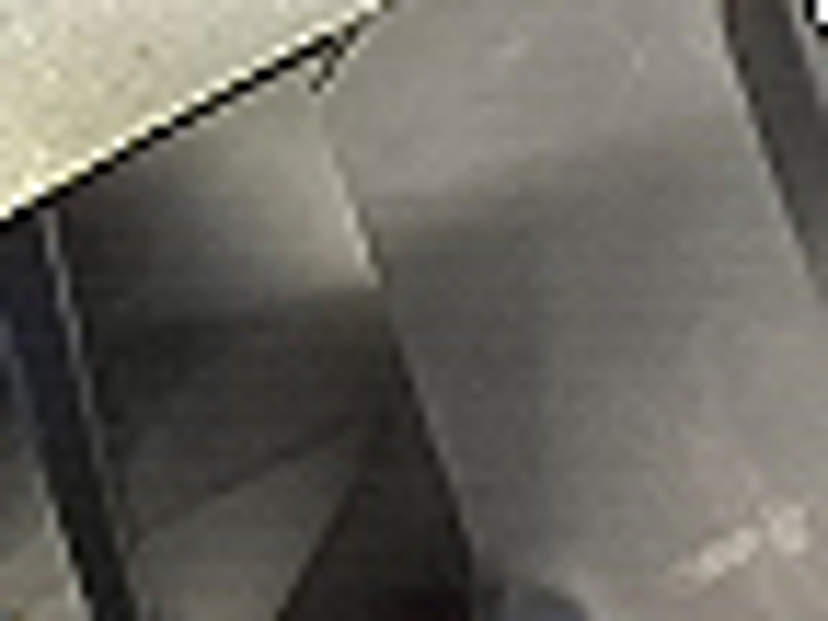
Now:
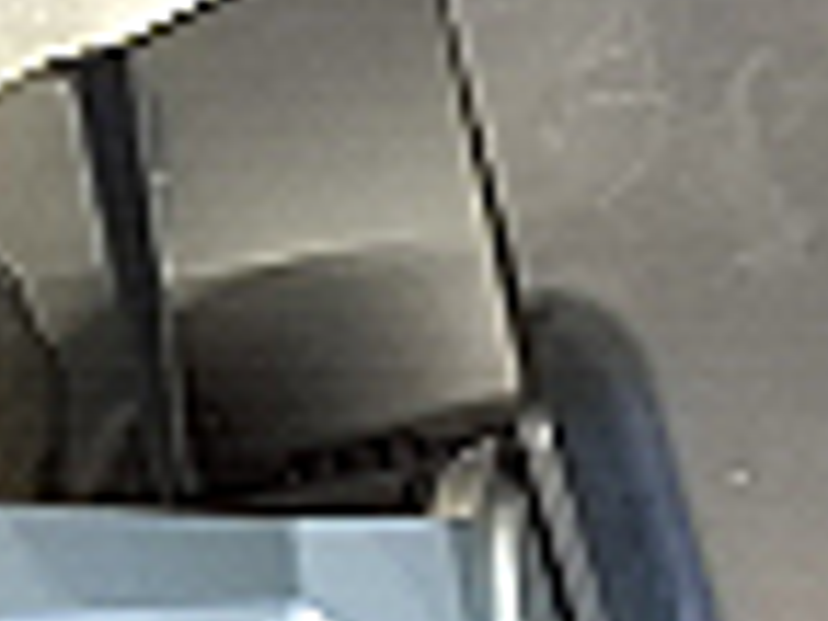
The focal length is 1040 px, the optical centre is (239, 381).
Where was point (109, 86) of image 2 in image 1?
[26, 265]
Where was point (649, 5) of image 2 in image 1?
[588, 241]
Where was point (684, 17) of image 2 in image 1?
[630, 258]
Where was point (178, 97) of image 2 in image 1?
[103, 267]
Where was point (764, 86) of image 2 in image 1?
[732, 347]
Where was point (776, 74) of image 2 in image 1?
[745, 334]
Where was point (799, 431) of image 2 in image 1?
out of view
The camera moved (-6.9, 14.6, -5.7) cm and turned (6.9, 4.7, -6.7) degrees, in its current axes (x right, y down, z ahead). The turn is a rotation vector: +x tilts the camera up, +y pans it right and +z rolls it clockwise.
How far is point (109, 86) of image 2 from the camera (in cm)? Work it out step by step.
Match in image 1: (26, 265)
Lens distortion: small
Without the rotation = (26, 265) rotated by (-6.9, -4.7, 6.7) degrees = (-55, 360)
Parallax in y = 360 - 86 = 274 px
Pixels from centre = 360 - 381 = -21 px
Depth = (focal length · move down - pixels from centre · move ahead) / parallax = (1040 · 14.6 - (-21) · (-5.7)) / 274 = (15184 - 119.7) / 274 = 15064.3 / 274 = 55.0 cm
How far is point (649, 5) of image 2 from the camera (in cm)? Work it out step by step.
Match in image 1: (588, 241)
Lens distortion: small
Without the rotation = (588, 241) rotated by (-6.9, -4.7, 6.7) degrees = (500, 404)
Parallax in y = 404 - 5 = 399 px
Pixels from centre = 404 - 381 = 23 px
Depth = (focal length · move down - pixels from centre · move ahead) / parallax = (1040 · 14.6 - 23 · (-5.7)) / 399 = (15184 - (-131.1)) / 399 = 15315.1 / 399 = 38.4 cm
